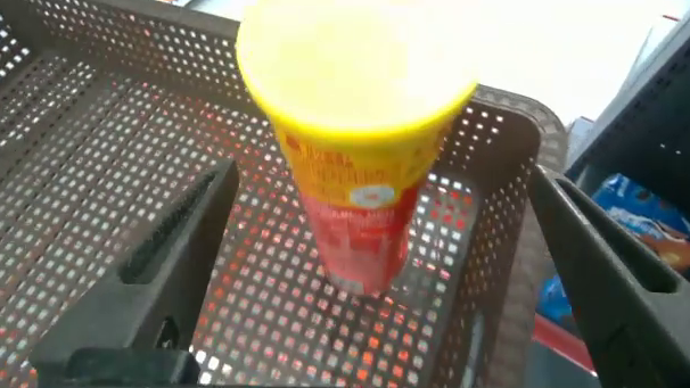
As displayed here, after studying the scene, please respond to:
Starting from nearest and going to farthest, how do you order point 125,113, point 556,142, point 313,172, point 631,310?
1. point 631,310
2. point 313,172
3. point 556,142
4. point 125,113

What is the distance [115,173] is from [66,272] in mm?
90

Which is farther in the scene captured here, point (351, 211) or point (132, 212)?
point (132, 212)

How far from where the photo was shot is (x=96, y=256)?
11.80 inches

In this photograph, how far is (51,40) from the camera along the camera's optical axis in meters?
0.383

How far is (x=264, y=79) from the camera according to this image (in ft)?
0.310

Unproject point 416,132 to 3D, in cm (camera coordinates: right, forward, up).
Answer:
(1.7, 9.1, 1.5)

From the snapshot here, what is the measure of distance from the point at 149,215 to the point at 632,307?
1.060 ft

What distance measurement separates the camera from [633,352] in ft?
0.252

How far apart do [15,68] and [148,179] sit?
0.662 ft

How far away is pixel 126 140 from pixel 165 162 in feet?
0.158

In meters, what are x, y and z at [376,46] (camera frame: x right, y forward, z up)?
(0.008, 0.097, 0.038)

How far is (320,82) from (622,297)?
86 mm

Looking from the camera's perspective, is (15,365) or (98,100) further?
(98,100)

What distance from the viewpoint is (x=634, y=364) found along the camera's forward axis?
77 millimetres

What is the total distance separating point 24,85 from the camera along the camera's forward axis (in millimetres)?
378

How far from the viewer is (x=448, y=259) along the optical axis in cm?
28.0

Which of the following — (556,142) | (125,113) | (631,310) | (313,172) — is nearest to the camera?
(631,310)

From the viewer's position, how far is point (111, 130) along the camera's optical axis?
0.351 m

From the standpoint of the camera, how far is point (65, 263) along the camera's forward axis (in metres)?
0.298

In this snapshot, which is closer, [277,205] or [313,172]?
[313,172]

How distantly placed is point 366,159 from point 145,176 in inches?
11.50

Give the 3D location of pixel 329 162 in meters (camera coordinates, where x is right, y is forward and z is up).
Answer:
(-0.004, 0.102, 0.009)
